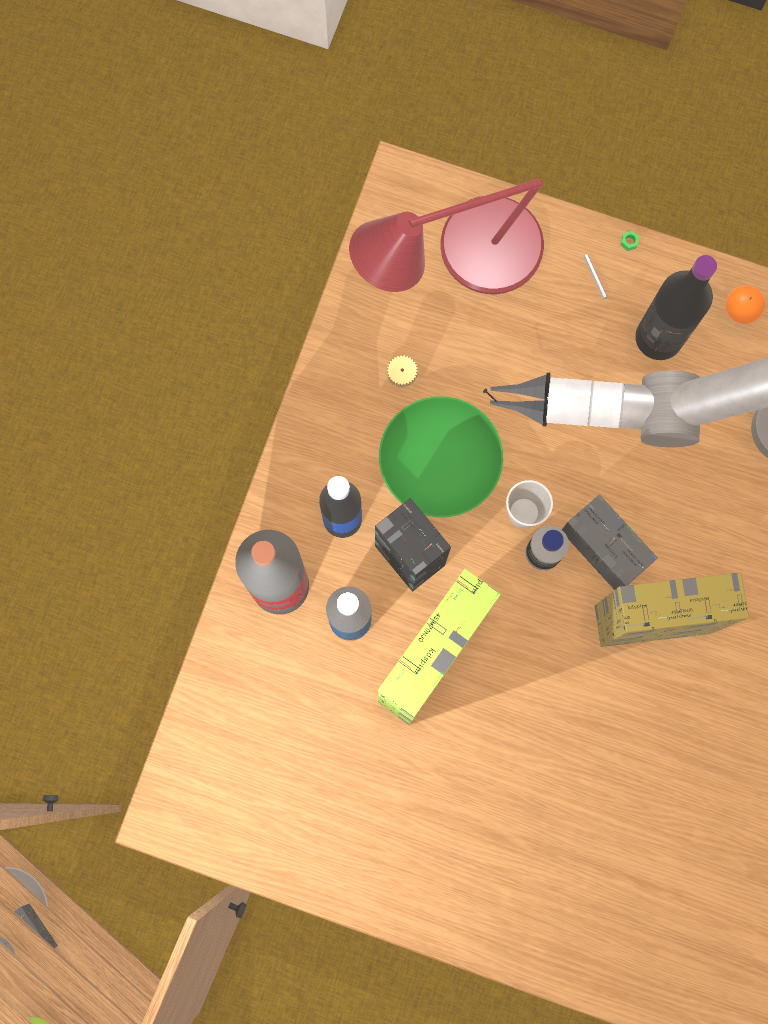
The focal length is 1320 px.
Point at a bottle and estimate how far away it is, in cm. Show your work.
Position in the image: (547, 548)
Opposite edges: (532, 537), (561, 559)
Apparent size = sqrt((561 - 532)^2 + (559 - 537)^2) = 36 px
Physical size: about 5.4 cm
Distance = focal length * physical size / apparent size = 1320 * 5.4 / 36 = 198.0 cm
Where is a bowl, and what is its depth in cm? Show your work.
Position in the image: (441, 456)
Opposite edges: (379, 456), (502, 456)
Apparent size = 502 - 379 = 123 px
Physical size: about 18.7 cm
Distance = focal length * physical size / apparent size = 1320 * 18.7 / 123 = 200.7 cm
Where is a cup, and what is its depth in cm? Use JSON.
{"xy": [528, 504], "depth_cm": 203.0}
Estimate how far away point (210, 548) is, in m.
2.893
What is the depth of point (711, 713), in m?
1.975
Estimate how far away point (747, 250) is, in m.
3.033
